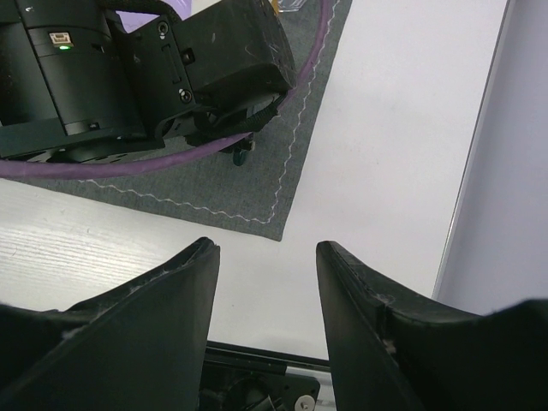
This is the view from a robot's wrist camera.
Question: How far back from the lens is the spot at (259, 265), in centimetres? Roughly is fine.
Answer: I'd say 43 centimetres.

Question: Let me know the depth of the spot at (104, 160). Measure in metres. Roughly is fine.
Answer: Looks like 0.17 metres.

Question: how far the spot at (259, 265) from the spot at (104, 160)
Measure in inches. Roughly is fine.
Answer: Approximately 12 inches.

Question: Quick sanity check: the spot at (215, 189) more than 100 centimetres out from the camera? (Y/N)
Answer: N

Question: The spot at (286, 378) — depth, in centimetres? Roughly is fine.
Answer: That's 46 centimetres.

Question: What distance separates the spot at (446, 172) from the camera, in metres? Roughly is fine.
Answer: The spot at (446, 172) sits about 0.51 metres away.

